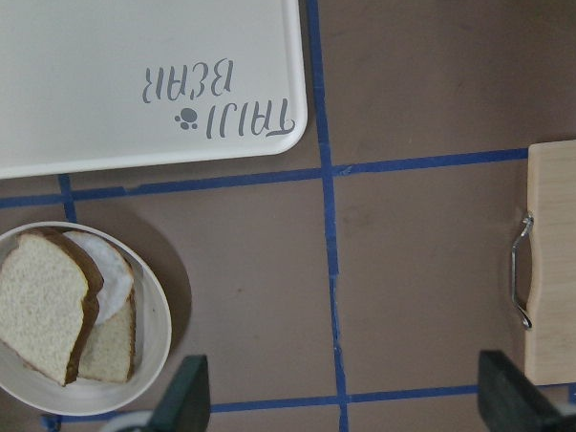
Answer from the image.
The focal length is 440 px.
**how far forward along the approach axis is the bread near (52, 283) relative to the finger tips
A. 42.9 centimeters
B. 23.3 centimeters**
B.

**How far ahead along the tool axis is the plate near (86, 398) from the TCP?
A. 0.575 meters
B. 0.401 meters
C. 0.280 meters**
C.

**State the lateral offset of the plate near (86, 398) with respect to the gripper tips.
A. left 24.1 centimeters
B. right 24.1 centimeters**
A.

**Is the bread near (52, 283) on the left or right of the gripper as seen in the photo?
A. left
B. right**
A.

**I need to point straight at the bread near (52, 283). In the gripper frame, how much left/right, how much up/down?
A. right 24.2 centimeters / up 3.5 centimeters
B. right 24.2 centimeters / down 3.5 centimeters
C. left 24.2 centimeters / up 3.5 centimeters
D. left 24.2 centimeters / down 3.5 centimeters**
D.

